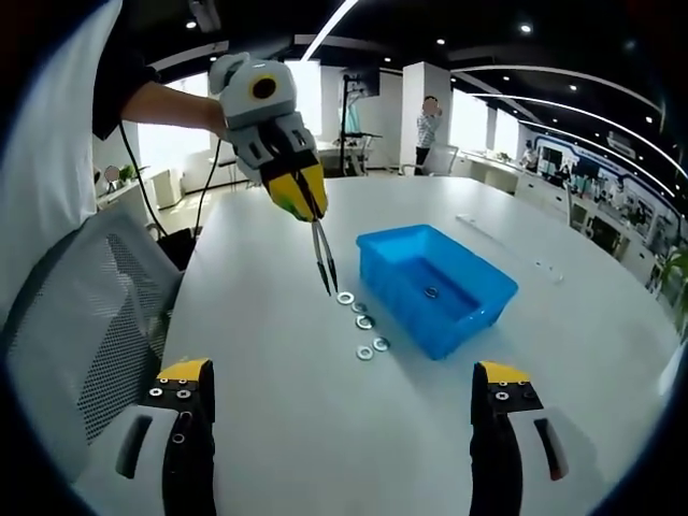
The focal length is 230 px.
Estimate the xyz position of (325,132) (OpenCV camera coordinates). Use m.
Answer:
(-0.379, -2.474, 3.814)

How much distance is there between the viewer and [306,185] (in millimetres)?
185

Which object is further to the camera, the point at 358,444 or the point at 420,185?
the point at 420,185

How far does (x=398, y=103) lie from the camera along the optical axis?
3.80 meters

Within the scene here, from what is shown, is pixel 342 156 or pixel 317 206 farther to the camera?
pixel 342 156

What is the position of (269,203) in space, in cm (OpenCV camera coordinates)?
(-19.7, -15.4, 55.5)

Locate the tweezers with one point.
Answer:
[320,253]

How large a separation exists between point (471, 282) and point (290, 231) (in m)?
0.31

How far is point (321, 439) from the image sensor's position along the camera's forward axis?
4.94 inches

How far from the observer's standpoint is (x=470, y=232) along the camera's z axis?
42.6 cm

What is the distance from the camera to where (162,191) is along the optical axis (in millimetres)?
2871

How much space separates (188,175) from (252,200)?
4.27 meters

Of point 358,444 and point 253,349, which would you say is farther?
point 253,349

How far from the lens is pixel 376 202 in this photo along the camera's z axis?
1.832 ft

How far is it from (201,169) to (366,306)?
4669 mm

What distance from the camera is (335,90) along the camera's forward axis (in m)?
3.45

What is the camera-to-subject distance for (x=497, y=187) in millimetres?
2661

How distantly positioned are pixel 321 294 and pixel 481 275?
0.19m
